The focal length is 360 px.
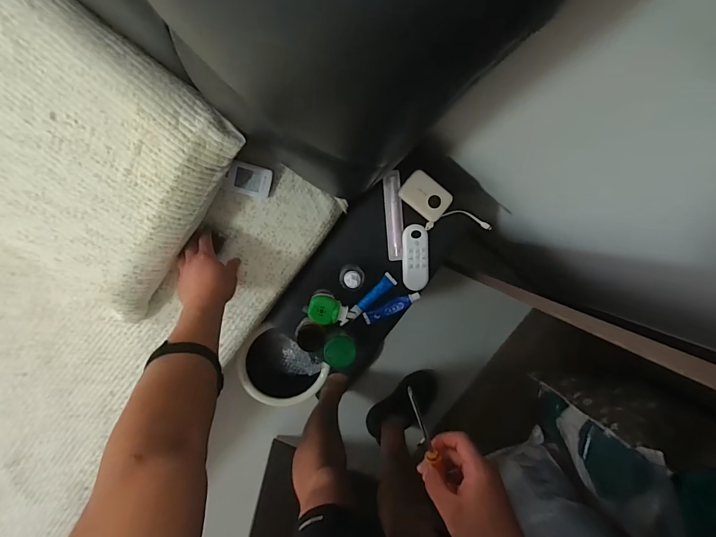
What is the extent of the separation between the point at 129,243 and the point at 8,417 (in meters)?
0.468

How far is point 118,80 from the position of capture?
473mm

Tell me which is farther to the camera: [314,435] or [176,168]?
[314,435]

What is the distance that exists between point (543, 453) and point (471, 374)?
322 mm

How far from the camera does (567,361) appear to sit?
1.099m

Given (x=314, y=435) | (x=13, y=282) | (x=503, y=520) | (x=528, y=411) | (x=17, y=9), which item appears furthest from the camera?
(x=528, y=411)

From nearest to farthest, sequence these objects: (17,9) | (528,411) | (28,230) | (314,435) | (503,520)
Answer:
1. (503,520)
2. (17,9)
3. (28,230)
4. (314,435)
5. (528,411)

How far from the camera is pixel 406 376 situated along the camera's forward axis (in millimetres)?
1270

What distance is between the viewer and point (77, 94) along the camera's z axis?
48.2 cm

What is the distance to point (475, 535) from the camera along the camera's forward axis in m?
0.373

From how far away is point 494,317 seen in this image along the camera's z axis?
49.73 inches

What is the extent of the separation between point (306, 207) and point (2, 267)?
53.7cm

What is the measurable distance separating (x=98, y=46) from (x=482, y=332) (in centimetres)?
122.3

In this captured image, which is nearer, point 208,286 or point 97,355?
point 208,286

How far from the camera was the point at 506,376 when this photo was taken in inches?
49.52

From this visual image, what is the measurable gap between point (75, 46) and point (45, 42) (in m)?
0.041

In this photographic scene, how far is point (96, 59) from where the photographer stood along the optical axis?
47.0 centimetres

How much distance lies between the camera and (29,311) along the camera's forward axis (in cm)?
65.0

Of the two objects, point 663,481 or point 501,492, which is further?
point 663,481

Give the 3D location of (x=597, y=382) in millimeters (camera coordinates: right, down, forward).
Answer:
(661, 313, 1004)

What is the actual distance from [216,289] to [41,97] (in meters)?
0.342

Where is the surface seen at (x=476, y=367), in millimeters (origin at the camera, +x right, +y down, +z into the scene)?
(417, 350, 1283)

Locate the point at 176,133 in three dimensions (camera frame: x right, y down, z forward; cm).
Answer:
(-24.2, -17.9, 48.5)
